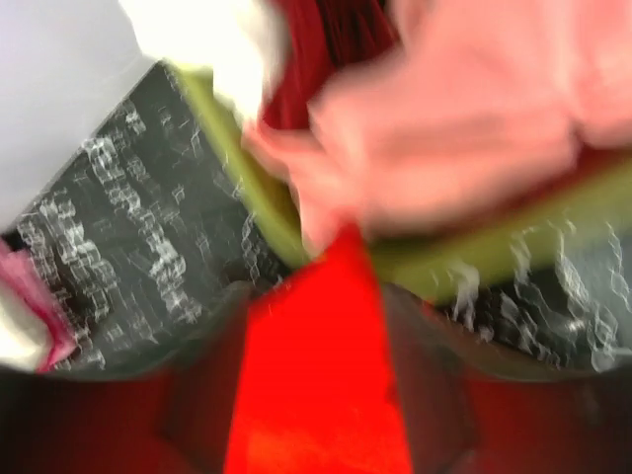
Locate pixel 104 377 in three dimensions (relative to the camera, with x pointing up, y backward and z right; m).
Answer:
(-0.022, -0.061, -0.034)

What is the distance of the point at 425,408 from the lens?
0.093 meters

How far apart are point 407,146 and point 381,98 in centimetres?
2.6

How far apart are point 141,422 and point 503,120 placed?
0.610 feet

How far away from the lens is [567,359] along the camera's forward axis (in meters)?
0.334

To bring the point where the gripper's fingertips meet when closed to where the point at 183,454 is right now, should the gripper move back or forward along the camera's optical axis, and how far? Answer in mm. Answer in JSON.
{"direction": "back", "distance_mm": 71}

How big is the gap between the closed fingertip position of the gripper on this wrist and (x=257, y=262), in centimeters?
30.9

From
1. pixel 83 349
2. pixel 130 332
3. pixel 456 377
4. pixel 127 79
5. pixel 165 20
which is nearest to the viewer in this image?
pixel 456 377

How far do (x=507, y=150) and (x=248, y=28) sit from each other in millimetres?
135

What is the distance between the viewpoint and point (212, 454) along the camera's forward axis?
0.099 m

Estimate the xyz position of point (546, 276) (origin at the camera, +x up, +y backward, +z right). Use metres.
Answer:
(-0.029, -0.325, 0.192)

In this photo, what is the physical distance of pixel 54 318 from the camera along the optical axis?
63.1 cm

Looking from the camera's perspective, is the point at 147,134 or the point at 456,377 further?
the point at 147,134

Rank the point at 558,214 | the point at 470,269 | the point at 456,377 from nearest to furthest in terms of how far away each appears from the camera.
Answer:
1. the point at 456,377
2. the point at 558,214
3. the point at 470,269

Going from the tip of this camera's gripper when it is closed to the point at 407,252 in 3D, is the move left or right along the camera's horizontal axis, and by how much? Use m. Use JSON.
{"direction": "right", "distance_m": 0.048}

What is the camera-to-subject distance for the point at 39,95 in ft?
1.245

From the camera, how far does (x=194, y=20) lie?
0.192 meters

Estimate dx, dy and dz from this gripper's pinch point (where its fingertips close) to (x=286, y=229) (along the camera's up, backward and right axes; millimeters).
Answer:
(26, -63, -16)

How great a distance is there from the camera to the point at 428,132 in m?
0.186

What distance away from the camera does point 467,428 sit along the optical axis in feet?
0.219

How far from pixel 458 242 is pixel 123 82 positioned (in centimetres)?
42.1

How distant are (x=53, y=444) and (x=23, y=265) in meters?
0.751

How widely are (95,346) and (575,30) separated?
72.7 centimetres

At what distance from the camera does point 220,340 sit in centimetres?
10.5

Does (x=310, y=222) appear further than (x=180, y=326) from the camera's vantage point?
No

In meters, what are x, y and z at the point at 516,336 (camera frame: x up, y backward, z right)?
(-0.086, -0.347, 0.178)
